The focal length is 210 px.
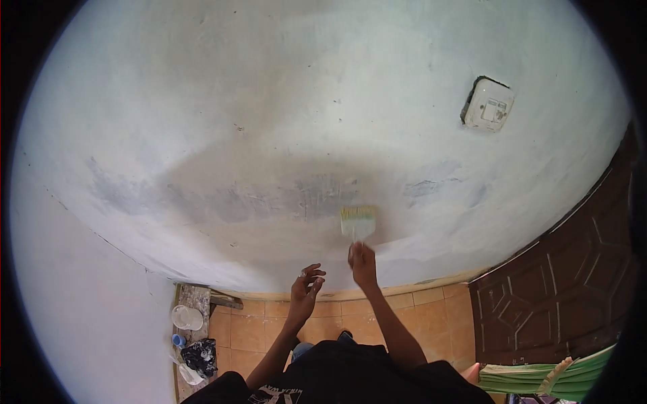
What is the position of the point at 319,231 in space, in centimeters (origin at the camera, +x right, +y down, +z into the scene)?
(-2.0, 5.3, 49.7)

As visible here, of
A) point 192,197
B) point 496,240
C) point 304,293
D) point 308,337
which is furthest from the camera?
point 308,337

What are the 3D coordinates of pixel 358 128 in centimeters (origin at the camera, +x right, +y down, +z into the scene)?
(4.0, -10.5, 25.1)

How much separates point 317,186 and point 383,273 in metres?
0.712

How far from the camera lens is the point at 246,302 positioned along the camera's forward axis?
1.454m

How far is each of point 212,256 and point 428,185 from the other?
27.67 inches

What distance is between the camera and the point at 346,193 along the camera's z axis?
36.6 centimetres

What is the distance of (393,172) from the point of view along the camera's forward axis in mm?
327

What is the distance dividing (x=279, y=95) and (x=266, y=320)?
157.9 cm

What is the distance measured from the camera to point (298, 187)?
1.155 ft

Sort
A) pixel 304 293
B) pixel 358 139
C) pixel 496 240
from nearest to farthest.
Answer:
1. pixel 358 139
2. pixel 304 293
3. pixel 496 240

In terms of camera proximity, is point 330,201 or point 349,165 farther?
point 330,201

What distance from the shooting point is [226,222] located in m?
0.444

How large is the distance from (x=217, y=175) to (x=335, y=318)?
4.561 ft

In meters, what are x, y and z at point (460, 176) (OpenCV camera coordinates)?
(0.252, -0.064, 0.333)

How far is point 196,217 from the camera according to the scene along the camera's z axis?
414mm

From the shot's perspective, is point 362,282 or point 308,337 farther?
point 308,337

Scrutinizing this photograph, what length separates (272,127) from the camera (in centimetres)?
24.5

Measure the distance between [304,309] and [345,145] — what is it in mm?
350

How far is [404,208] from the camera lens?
418 millimetres

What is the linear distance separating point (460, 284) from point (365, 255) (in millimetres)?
1609

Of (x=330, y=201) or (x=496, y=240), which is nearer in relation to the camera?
(x=330, y=201)

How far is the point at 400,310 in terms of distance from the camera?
1.414m
